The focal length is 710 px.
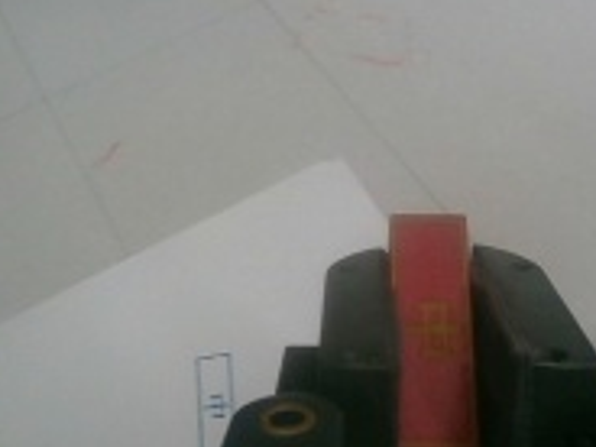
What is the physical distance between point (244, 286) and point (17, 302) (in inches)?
2.81

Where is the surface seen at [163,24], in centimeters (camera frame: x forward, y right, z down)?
(29.1, -5.2, -7.9)

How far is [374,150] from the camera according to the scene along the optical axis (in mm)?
238

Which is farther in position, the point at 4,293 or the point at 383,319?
the point at 4,293

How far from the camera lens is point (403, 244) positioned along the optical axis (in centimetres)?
10.1

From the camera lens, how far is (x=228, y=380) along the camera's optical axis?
19.8cm

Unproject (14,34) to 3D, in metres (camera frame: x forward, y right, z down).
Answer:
(0.300, -0.113, -0.076)

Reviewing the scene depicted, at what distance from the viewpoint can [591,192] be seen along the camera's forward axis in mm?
215

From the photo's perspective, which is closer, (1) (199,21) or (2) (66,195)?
(2) (66,195)

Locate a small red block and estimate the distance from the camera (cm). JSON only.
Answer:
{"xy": [432, 351], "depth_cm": 9.1}

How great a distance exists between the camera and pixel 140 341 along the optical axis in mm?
210

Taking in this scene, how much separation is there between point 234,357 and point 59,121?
0.397 feet

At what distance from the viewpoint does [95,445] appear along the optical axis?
0.635ft

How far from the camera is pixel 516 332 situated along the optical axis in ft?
0.256

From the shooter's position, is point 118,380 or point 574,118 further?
point 574,118

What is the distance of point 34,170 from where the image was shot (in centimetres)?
25.6

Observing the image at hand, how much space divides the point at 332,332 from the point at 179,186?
0.544 ft

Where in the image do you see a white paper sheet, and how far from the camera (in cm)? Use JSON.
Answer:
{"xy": [118, 400], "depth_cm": 20.0}
